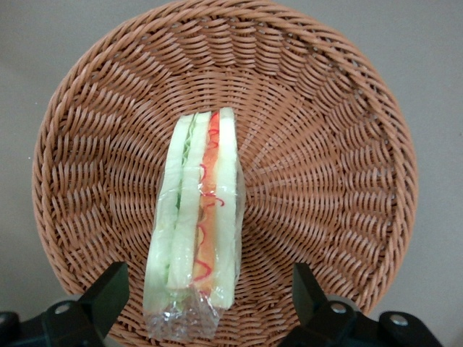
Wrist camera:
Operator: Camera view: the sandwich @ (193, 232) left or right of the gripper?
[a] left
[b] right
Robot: [a] left
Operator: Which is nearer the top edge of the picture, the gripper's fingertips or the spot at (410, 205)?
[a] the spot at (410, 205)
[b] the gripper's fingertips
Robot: [a] the spot at (410, 205)
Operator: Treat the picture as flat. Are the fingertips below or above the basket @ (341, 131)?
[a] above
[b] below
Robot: [b] below
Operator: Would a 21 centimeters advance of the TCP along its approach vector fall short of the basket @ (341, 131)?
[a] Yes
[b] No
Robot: [b] No
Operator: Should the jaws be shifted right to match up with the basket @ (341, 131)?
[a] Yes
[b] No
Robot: [a] Yes
